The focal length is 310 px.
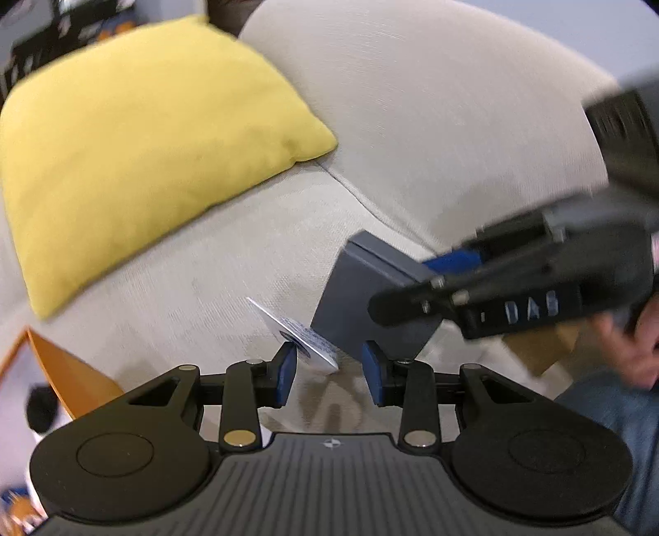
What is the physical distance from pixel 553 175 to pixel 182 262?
39.7 cm

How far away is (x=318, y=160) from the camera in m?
0.438

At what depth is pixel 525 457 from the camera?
4.5 centimetres

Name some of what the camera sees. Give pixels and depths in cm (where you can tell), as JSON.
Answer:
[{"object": "beige sofa seat", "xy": [197, 288], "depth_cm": 28.6}, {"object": "orange bin", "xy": [69, 371]}, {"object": "dark grey box", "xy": [354, 300]}, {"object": "white Vaseline tube", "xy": [302, 339]}, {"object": "yellow cushion", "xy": [144, 144], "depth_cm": 26.9}]

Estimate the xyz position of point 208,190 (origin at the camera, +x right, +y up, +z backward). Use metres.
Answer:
(-0.140, 0.099, -0.324)

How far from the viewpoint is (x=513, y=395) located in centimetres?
7.2

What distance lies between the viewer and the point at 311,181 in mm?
401

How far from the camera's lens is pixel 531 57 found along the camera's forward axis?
0.639ft

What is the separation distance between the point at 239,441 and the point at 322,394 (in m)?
0.190

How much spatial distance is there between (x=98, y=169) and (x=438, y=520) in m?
0.374

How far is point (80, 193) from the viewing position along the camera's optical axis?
237 mm

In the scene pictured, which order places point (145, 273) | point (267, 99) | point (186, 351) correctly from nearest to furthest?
point (186, 351), point (145, 273), point (267, 99)

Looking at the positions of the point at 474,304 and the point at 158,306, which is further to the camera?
the point at 158,306

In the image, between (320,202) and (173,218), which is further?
(320,202)

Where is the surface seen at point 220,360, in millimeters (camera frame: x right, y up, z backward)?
(-93, -73, -243)

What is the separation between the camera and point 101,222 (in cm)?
25.5

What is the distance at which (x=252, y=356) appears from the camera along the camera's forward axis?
249mm

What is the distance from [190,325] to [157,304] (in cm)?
4.6
